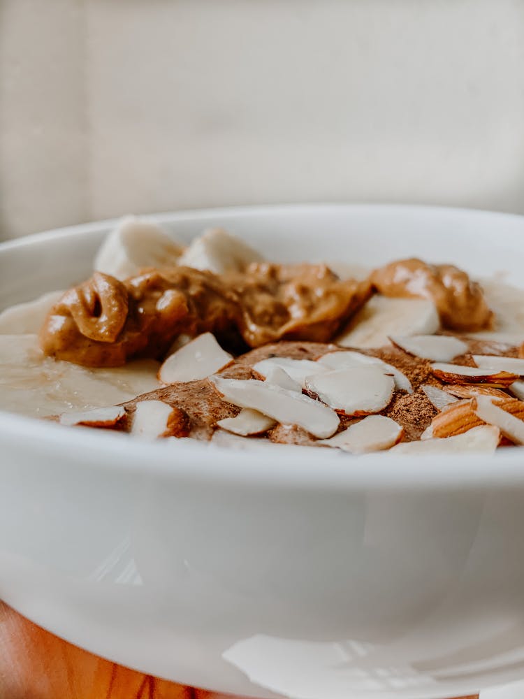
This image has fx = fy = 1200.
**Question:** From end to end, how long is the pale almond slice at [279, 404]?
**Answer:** 0.019 m

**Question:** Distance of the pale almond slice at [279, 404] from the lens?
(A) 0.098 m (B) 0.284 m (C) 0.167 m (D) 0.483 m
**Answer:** (C)

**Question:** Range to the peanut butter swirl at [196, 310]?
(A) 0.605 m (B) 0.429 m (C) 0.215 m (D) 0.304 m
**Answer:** (C)

